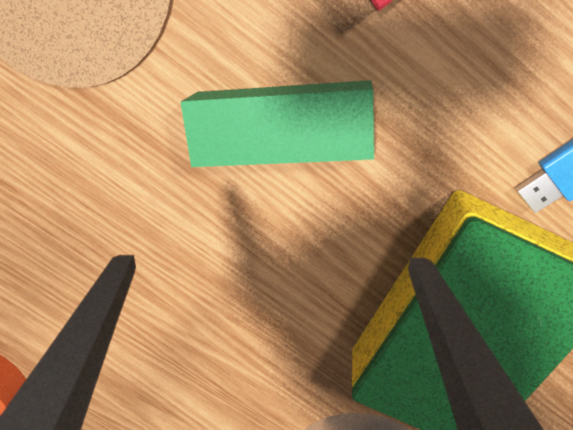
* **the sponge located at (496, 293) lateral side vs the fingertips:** right
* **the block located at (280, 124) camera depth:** 175 millimetres
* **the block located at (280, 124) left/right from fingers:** 2 millimetres right
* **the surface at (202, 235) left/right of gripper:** left
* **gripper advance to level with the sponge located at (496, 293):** 43 millimetres
